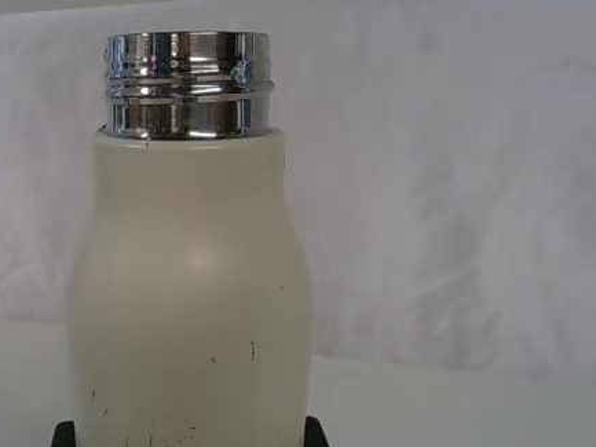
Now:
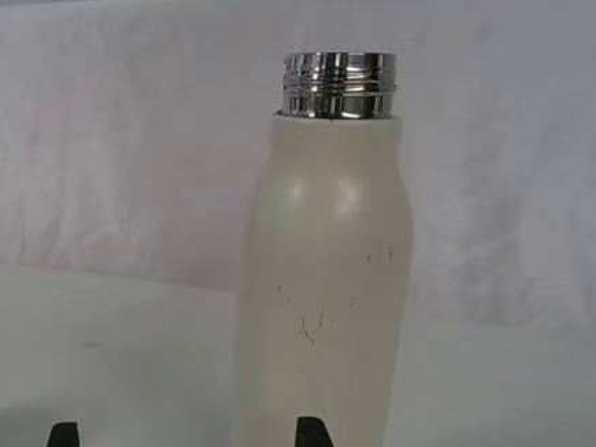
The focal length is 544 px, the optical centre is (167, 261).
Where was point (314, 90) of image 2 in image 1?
[144, 93]
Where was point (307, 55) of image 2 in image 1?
[129, 38]
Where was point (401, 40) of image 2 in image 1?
[335, 49]
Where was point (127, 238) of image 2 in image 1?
[52, 277]
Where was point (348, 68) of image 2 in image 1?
[192, 57]
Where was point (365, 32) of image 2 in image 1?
[300, 43]
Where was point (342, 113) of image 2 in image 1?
[188, 130]
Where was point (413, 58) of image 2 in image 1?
[354, 71]
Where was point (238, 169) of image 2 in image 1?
hidden
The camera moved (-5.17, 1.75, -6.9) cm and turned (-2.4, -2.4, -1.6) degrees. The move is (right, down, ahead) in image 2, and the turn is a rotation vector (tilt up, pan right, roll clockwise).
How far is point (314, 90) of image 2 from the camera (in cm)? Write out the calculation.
Same point in image 1: (144, 93)
Lens distortion: small
Without the rotation = (144, 93) rotated by (2.4, 2.4, 1.6) degrees = (172, 68)
Shift in x = 172 − 314 = -142 px
Pixels from centre = 172 − 167 = 5 px
Depth = (focal length × move right − pixels from centre × move ahead) / shift = (544 × (-5.17) − 5 × (-6.9)) / (-142) = (-2812.48 − (-34.5)) / (-142) = -2777.98 / (-142) = 19.6 cm
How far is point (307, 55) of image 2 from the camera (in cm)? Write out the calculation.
Same point in image 1: (129, 38)
Lens distortion: small
Without the rotation = (129, 38) rotated by (2.4, 2.4, 1.6) degrees = (158, 11)
Shift in x = 158 − 307 = -149 px
Pixels from centre = 158 − 167 = -9 px
Depth = (focal length × move right − pixels from centre × move ahead) / shift = (544 × (-5.17) − (-9) × (-6.9)) / (-149) = (-2812.48 − 62.1) / (-149) = -2874.58 / (-149) = 19.3 cm
